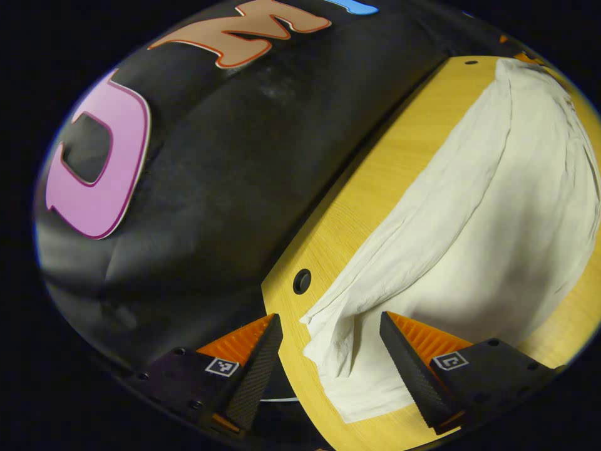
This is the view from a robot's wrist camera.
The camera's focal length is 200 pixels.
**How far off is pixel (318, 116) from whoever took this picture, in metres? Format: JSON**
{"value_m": 0.320}

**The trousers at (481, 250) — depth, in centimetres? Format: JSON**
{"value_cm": 13.1}

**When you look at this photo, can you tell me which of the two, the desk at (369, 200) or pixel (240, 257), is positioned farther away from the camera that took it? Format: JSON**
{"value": "pixel (240, 257)"}

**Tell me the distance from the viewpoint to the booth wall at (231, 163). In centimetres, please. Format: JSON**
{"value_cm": 29.0}

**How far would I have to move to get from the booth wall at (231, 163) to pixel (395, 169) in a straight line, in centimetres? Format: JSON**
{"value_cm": 27.9}

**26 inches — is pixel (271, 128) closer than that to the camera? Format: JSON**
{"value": true}

